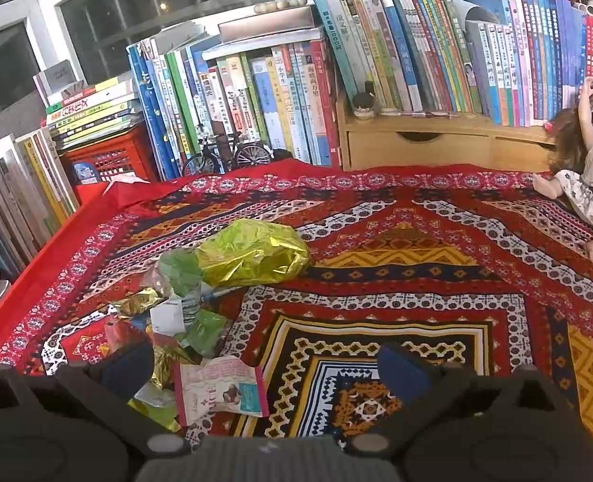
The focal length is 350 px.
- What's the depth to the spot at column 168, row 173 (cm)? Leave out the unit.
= 66
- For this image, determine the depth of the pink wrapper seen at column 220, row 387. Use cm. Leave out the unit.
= 28
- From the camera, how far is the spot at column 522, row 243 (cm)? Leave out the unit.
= 40
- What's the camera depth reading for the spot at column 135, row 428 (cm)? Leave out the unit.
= 6
